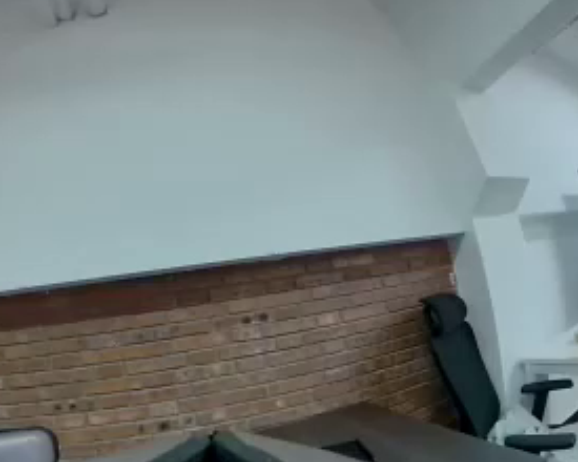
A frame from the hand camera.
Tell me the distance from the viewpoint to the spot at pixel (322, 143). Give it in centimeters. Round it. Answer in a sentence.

The spot at pixel (322, 143) appears at a camera distance of 140 centimeters.

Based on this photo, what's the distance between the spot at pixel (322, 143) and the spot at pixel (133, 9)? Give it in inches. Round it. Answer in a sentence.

The estimated distance from the spot at pixel (133, 9) to the spot at pixel (322, 143) is 47 inches.

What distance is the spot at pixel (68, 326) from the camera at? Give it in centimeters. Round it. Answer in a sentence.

The spot at pixel (68, 326) is at a depth of 96 centimeters.

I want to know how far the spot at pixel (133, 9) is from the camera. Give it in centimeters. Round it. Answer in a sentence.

The distance between the lens and the spot at pixel (133, 9) is 135 centimeters.

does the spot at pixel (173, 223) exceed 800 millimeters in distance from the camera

yep

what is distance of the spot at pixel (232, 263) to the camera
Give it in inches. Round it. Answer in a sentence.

Looking through the camera, the spot at pixel (232, 263) is about 46 inches away.

